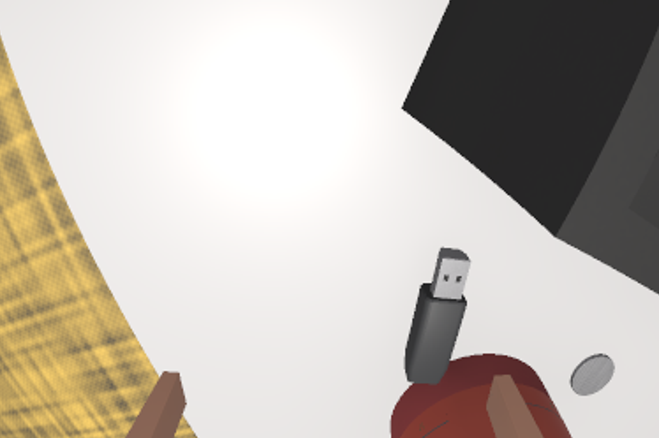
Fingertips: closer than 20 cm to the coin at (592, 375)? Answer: yes
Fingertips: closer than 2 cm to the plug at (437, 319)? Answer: no
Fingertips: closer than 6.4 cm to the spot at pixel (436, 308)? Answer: yes
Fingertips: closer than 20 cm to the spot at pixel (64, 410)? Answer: yes
